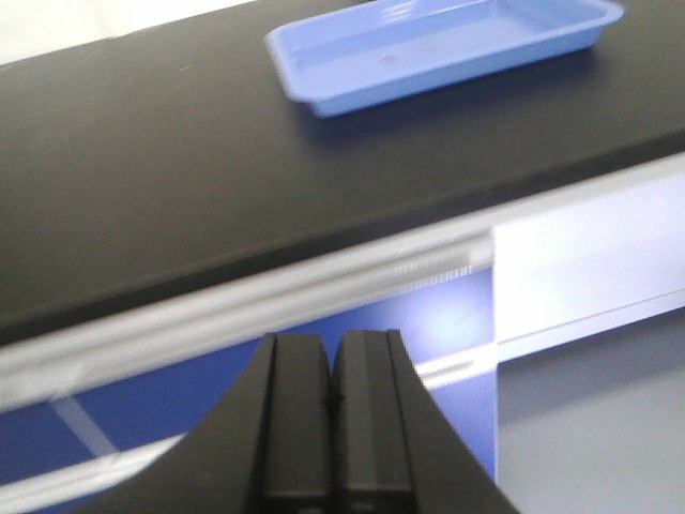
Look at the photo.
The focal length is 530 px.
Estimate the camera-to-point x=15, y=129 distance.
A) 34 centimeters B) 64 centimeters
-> B)
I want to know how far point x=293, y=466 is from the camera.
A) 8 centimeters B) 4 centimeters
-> A)
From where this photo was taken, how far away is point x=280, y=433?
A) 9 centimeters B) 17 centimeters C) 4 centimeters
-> A)
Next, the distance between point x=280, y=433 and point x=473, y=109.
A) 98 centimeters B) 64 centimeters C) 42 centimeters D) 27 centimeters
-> C)
